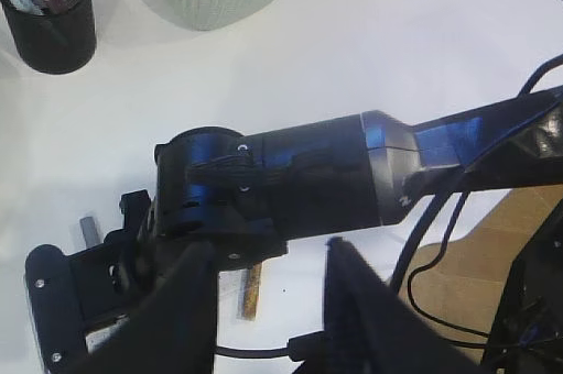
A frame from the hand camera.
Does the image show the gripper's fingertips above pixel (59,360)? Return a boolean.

True

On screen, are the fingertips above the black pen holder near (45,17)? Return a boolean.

False

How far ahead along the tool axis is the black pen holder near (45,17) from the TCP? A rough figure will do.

Around 38 cm

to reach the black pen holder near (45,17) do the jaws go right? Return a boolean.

False

